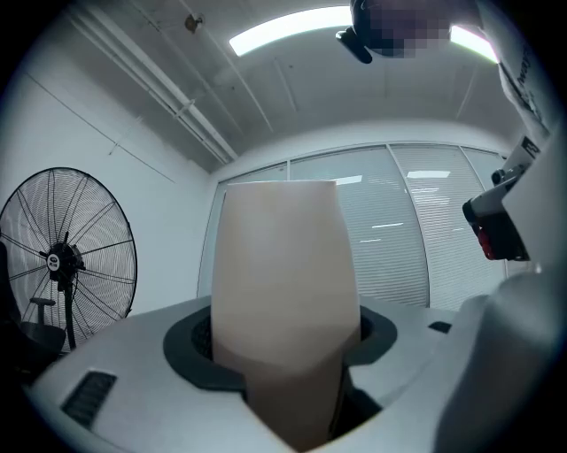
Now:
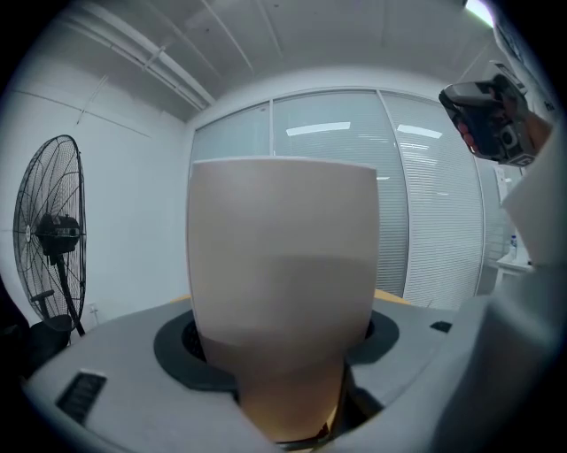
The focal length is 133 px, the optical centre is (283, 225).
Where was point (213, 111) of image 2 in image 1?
[236, 167]
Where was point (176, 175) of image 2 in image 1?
[197, 223]
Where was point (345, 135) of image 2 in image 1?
[359, 188]
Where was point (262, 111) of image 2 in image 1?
[281, 171]
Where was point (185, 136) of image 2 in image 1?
[209, 187]
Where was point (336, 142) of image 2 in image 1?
[351, 198]
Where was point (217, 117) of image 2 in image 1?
[238, 172]
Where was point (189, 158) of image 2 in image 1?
[210, 208]
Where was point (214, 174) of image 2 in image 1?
moved
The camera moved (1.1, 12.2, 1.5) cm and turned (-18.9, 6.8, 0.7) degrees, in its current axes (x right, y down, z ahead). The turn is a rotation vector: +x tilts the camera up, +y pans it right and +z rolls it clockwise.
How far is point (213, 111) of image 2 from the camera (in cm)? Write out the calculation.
Match in image 1: (236, 167)
Lens distortion: too large to triangulate
Estimated depth ≈ 138.4 cm
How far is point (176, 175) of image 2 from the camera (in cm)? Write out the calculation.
Match in image 1: (197, 223)
Lens distortion: too large to triangulate
Estimated depth ≈ 144.8 cm
